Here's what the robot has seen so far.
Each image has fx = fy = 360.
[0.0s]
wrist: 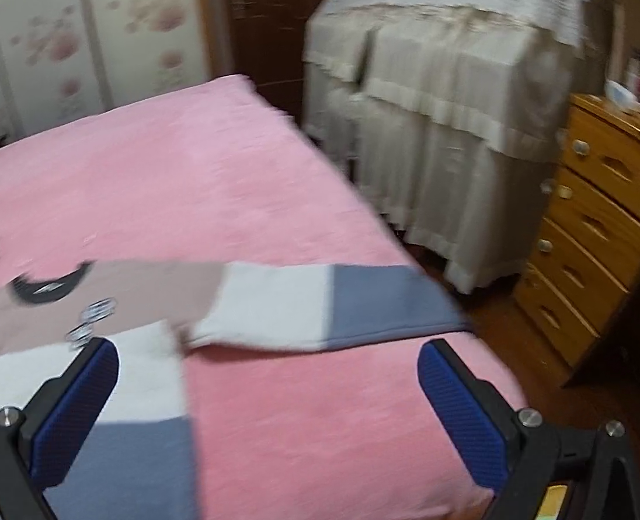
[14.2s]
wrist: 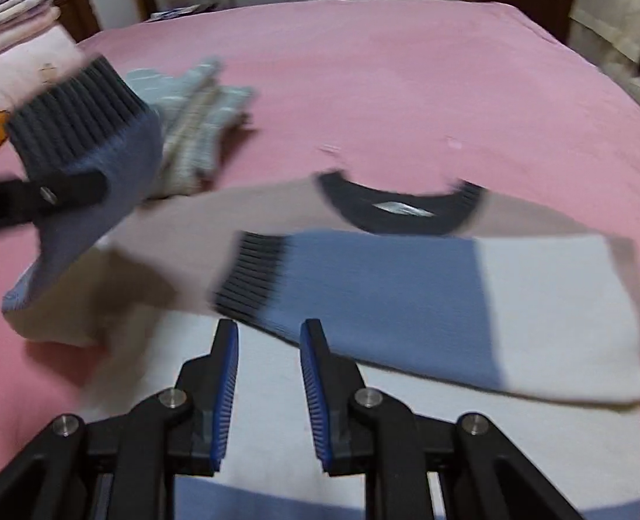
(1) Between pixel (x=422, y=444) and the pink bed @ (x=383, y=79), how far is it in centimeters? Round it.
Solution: 60
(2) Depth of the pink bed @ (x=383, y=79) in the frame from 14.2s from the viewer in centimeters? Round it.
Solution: 55
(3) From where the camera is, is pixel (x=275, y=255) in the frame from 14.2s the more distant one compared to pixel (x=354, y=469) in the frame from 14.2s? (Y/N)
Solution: Y
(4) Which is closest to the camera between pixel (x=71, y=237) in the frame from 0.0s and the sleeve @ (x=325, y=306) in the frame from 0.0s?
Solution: sleeve @ (x=325, y=306) in the frame from 0.0s
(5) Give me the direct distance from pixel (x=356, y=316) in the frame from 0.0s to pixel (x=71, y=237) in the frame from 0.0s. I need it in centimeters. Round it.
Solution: 55
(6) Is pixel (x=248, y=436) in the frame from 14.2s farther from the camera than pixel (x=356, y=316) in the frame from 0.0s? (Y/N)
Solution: N
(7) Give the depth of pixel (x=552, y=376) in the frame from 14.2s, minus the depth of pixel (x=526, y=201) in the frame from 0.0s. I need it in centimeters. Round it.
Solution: -70
